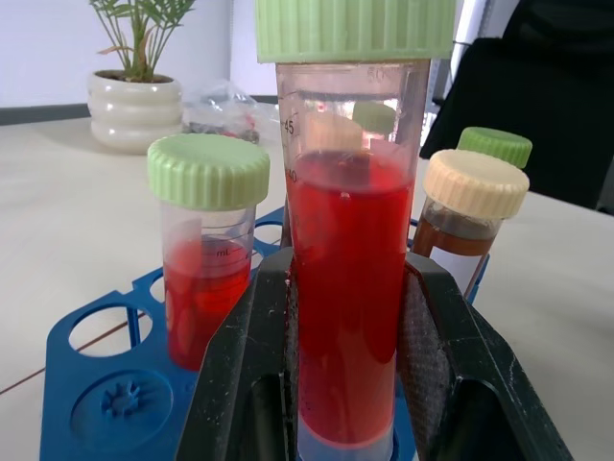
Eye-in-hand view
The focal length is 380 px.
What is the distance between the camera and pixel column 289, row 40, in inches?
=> Around 2.4 inches
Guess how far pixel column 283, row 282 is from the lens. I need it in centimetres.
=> Around 7.5 centimetres
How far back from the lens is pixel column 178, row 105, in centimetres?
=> Around 51.8 centimetres
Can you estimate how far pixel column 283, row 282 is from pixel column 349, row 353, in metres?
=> Around 0.022 metres
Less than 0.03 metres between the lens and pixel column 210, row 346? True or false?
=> False
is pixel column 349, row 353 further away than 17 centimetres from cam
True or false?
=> False
